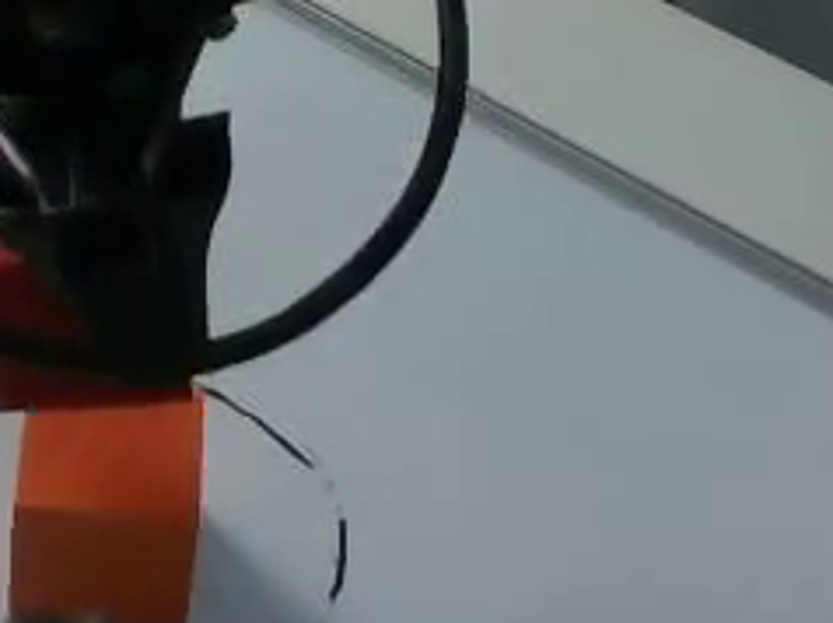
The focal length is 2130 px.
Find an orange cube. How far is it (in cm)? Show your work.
Location: (110, 470)
Endpoints: (15, 512), (197, 512)
Size in pixels = 197 - 15 = 182 px
Physical size ~ 4.6 cm
Distance from the camera = focal length * physical size / size in pixels = 2130 * 4.6 / 182 = 53.8 cm
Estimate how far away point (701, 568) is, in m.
0.622
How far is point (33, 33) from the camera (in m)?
0.434
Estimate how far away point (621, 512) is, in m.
0.634
